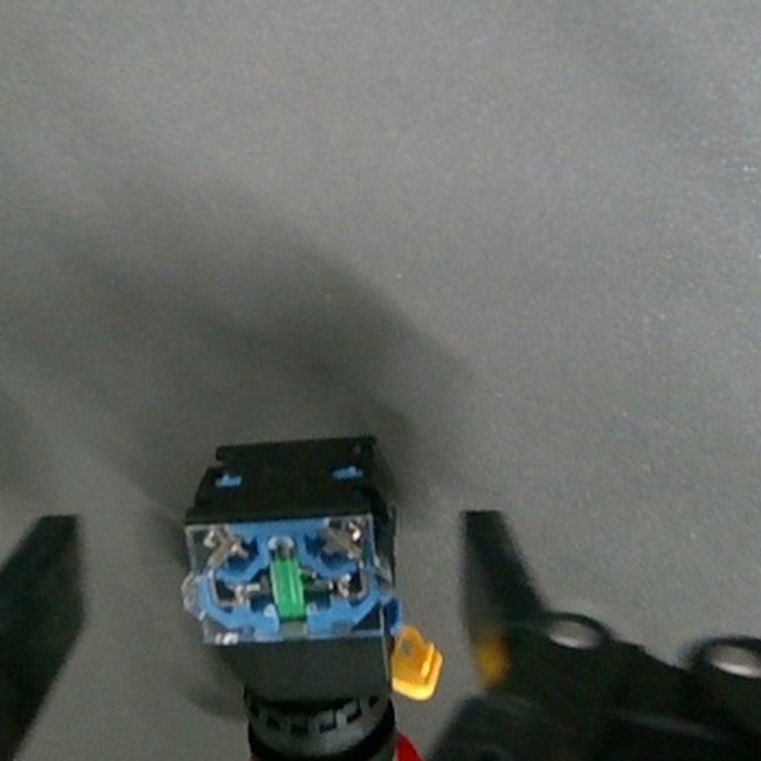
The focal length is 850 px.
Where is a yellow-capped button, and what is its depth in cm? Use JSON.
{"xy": [415, 653], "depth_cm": 15.7}
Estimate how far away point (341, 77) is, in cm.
14.9
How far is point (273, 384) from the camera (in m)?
0.167
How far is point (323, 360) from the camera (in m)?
0.165
